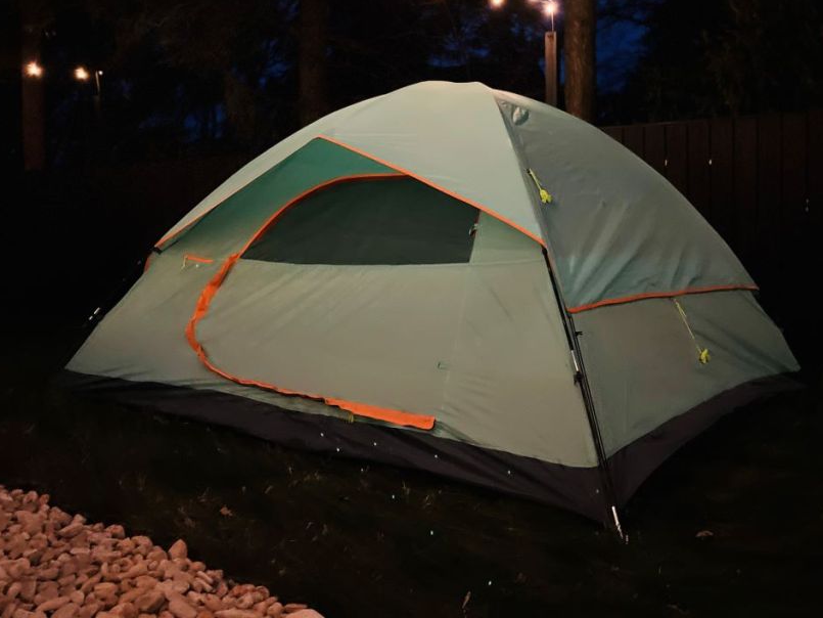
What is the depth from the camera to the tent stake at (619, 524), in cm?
265.2
